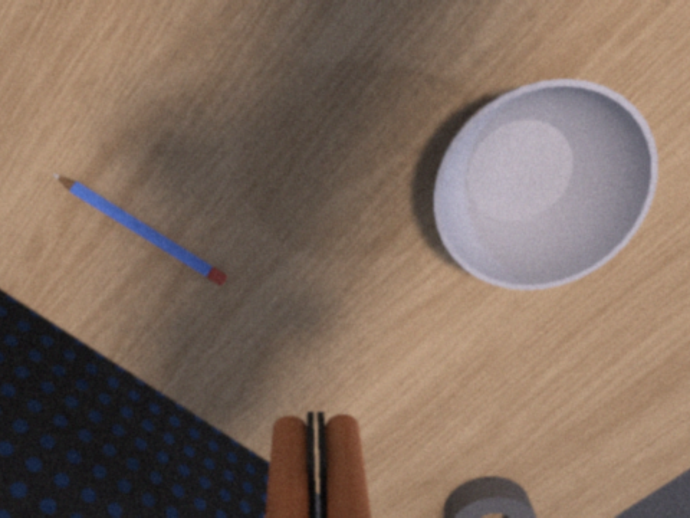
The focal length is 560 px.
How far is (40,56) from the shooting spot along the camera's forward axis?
0.915 ft

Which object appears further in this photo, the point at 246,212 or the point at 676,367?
the point at 676,367

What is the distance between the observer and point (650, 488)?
1.396ft

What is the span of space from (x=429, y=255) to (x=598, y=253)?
0.090 metres

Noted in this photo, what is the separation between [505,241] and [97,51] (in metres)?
0.240

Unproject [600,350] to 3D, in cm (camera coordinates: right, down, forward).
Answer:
(16.3, 5.9, 37.1)

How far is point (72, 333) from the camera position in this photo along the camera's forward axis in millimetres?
349

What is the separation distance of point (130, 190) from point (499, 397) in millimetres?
271

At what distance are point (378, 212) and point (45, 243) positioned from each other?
7.77 inches

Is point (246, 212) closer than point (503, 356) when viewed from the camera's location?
Yes

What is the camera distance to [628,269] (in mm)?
347

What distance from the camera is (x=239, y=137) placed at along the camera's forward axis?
11.88 inches

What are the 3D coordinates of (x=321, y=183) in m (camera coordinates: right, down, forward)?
(-0.014, -0.042, 0.315)

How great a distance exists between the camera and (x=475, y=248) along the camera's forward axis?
0.311 m

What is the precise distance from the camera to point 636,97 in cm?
30.4

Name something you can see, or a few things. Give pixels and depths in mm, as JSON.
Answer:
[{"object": "pencil", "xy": [143, 230], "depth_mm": 314}, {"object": "bowl", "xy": [545, 184], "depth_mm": 317}]

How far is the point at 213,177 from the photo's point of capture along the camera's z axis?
31.0 centimetres
